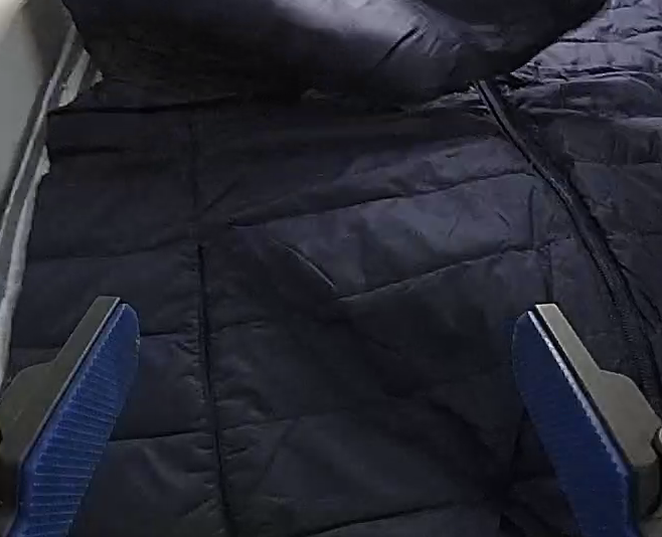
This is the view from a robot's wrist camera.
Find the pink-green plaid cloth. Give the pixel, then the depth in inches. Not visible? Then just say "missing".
missing
Please estimate how far the point at (463,12) lies from the large navy quilted jacket at (419,299). In inches, please. Not visible? Then just say "missing".
7.5
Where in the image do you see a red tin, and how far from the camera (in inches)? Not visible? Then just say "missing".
missing
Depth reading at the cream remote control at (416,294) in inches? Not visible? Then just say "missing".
missing
